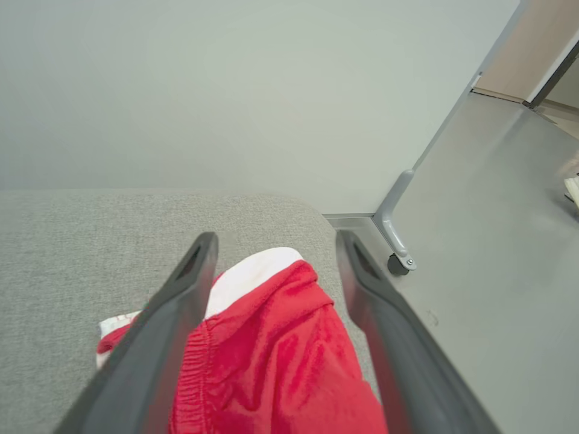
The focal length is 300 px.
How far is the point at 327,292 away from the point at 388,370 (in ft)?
0.734

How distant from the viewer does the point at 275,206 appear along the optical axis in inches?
14.36

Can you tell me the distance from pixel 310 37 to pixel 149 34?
0.267m

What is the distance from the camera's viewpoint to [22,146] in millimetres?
458

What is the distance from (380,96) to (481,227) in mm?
871

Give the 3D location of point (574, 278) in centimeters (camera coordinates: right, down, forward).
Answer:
(107.6, 23.1, 116.9)

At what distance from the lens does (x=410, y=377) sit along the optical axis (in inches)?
2.45

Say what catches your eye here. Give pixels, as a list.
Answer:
- partition caster [398,261]

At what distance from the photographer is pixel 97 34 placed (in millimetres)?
397

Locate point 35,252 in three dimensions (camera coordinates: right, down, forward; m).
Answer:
(-0.200, 0.028, 0.215)

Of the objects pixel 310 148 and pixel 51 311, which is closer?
pixel 51 311

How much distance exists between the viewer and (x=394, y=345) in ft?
0.228

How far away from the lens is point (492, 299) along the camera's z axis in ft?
3.233

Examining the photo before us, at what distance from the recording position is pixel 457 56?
2.176 feet

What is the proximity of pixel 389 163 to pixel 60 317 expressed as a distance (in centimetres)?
80.8

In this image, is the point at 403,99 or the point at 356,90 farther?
the point at 403,99

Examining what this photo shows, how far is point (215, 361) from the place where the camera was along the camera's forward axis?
0.678 feet

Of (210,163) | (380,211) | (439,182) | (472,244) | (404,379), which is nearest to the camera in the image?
(404,379)
